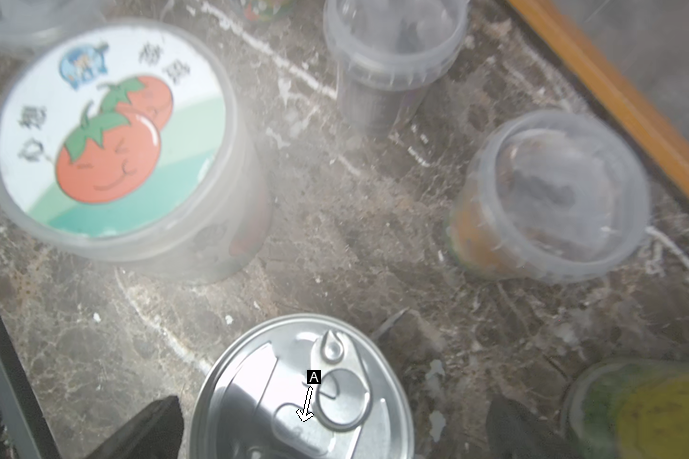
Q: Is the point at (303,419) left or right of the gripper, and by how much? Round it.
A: Left: 1 cm
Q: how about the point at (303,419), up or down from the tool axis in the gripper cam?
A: Down
